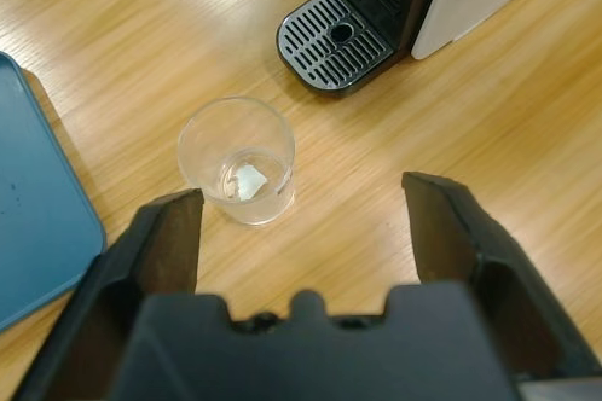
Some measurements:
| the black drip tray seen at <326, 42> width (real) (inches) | 3.3 |
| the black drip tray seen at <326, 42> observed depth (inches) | 11.7 |
